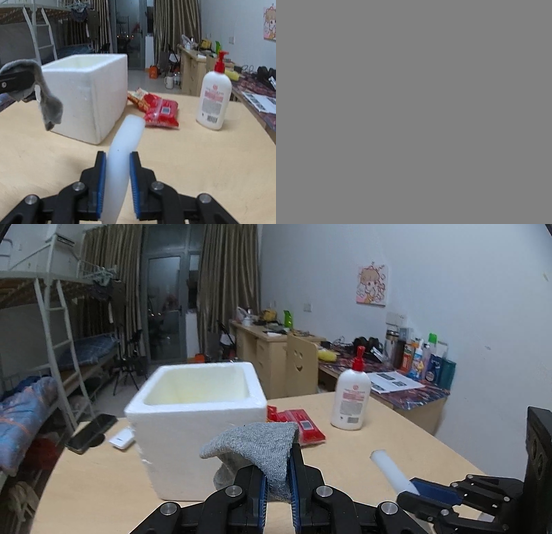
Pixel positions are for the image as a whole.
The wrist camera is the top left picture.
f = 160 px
the white foam strip seen at (120,164) camera range: 11 cm
depth reading for the spot at pixel (83,209): 6 cm
measured distance the white foam strip seen at (120,164) to the spot at pixel (96,26): 373 cm
the spot at pixel (73,146) to the spot at pixel (83,209) straight line: 28 cm
distance from camera to the spot at pixel (133,121): 15 cm
